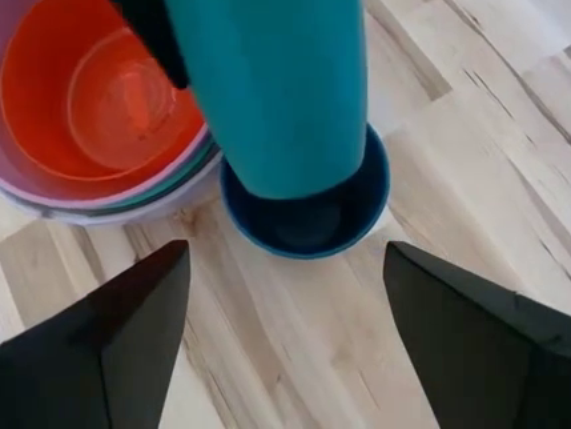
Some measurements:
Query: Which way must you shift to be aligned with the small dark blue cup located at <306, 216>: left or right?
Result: right
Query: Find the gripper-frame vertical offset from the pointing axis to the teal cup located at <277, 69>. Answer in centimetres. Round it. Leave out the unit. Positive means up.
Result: 4
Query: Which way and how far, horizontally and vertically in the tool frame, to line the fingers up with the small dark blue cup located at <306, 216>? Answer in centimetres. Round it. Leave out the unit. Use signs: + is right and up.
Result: 3, -6
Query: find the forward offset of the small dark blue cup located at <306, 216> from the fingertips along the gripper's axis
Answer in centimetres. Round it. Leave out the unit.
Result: 17
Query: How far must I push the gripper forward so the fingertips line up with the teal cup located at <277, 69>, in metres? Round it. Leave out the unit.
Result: 0.04
